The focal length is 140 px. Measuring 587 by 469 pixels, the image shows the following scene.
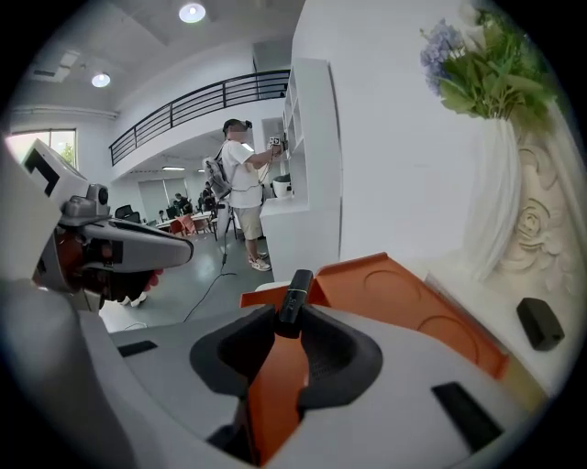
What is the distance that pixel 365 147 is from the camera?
21.66 inches

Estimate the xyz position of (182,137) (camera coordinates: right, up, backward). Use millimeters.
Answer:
(-2369, 2208, -2189)

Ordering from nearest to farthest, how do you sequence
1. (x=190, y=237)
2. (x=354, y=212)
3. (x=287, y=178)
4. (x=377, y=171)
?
(x=377, y=171)
(x=354, y=212)
(x=287, y=178)
(x=190, y=237)

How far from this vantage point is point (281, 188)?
210.7 cm

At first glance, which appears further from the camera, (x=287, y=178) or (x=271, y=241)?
(x=287, y=178)

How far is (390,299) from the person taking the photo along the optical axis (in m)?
0.140

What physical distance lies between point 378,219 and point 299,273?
590mm

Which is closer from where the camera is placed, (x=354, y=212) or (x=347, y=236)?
(x=354, y=212)

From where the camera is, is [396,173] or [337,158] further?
[337,158]

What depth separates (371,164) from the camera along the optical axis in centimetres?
53.5

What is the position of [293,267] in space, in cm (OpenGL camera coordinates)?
(3.6, -25.2, -113.4)

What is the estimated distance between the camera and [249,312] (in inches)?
3.34

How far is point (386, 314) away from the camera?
12.4cm

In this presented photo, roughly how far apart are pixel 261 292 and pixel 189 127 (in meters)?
3.759

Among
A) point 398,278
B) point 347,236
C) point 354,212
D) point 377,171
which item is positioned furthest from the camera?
point 347,236

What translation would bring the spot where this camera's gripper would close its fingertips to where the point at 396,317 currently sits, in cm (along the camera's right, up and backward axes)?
(12.5, -3.5, -1.1)

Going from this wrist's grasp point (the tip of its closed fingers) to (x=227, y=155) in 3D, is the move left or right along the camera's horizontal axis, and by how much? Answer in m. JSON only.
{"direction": "left", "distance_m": 0.537}

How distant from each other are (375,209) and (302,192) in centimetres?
107.7

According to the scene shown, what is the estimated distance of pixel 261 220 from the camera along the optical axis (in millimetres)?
944

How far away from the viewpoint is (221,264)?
1790 mm

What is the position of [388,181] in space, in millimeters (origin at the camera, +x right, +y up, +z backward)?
(387, 220, -454)

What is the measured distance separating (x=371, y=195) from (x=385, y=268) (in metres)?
0.531

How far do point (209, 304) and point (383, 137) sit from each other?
5.656 ft

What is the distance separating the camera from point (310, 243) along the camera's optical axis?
1062 mm

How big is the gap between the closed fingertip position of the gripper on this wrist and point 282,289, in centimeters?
10.0

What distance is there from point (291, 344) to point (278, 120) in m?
3.370

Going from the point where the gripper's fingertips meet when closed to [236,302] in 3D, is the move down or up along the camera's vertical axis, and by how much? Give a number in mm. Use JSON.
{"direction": "down", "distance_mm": 557}
